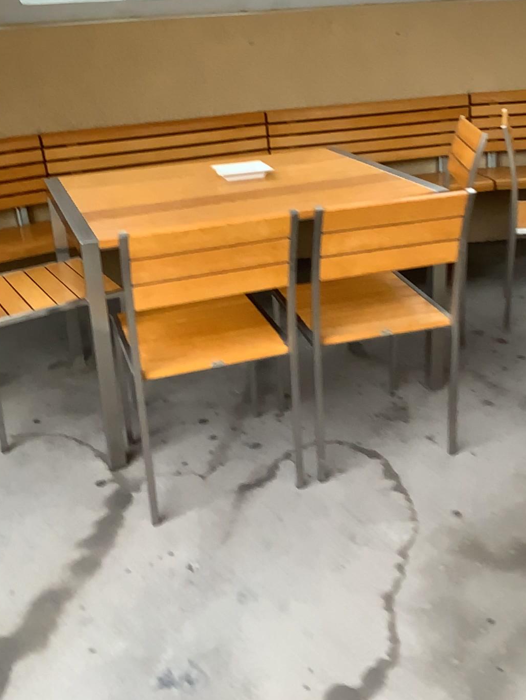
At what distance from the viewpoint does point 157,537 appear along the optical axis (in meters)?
2.25

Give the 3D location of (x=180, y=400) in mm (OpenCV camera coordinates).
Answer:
(-295, 180, 2960)

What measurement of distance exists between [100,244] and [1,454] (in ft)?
3.12

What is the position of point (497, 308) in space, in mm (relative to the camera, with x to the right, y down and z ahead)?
(1029, -179, 3509)

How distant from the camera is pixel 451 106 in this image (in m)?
4.08

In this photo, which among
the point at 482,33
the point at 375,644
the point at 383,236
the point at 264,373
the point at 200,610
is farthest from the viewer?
the point at 482,33

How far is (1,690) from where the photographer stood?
1809 mm

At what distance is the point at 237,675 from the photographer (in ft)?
5.91

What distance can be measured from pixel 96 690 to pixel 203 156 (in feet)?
8.76

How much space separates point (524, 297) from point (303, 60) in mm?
1590

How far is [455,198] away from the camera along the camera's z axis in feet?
7.74

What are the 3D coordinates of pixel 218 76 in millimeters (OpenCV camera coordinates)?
(-215, -1326, 3855)

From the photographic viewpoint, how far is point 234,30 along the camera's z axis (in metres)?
3.83

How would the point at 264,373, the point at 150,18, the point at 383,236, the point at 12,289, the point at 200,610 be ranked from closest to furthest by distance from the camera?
the point at 200,610
the point at 383,236
the point at 12,289
the point at 264,373
the point at 150,18

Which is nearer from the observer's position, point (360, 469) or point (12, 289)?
point (360, 469)

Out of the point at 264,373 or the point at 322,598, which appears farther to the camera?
the point at 264,373

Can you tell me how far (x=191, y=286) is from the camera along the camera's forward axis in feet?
6.61

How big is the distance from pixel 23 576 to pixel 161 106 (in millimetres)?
2408

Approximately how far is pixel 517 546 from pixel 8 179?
2639mm

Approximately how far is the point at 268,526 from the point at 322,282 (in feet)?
2.46

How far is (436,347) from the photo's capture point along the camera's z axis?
3107mm

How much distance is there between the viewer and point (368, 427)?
2732 mm

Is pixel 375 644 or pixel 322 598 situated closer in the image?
pixel 375 644
